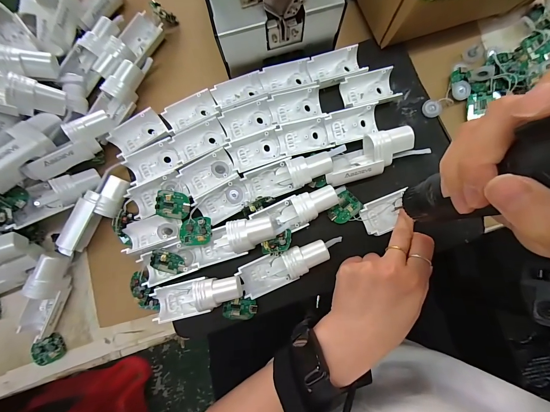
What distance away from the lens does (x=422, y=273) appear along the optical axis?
8.78 inches

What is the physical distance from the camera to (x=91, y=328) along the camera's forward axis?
0.981 feet

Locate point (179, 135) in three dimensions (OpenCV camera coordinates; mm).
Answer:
(-103, -76, 289)

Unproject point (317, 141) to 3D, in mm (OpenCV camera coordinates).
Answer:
(46, -71, 295)

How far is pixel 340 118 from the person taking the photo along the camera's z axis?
296 millimetres

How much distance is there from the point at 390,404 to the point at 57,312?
0.34m

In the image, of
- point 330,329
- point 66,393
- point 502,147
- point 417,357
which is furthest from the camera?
point 66,393

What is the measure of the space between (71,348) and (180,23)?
403mm

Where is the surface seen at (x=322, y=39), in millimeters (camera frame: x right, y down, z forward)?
(51, -180, 289)

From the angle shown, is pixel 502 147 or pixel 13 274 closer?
pixel 502 147

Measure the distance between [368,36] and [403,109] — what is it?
0.334 ft

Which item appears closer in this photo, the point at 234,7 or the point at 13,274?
the point at 234,7

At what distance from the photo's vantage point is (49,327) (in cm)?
28.6

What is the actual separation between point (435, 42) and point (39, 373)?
58.0 centimetres

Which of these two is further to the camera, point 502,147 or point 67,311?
point 67,311

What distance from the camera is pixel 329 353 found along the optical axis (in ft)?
0.74

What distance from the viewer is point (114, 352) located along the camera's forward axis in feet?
0.98

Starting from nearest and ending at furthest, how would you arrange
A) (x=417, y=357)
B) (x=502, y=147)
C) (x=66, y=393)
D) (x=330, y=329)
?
(x=502, y=147) < (x=330, y=329) < (x=417, y=357) < (x=66, y=393)

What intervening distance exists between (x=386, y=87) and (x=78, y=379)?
3.996 ft

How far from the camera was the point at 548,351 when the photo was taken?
45.5cm

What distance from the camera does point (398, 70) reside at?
30.9 centimetres

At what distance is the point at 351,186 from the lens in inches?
11.55

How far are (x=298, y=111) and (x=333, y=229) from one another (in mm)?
135
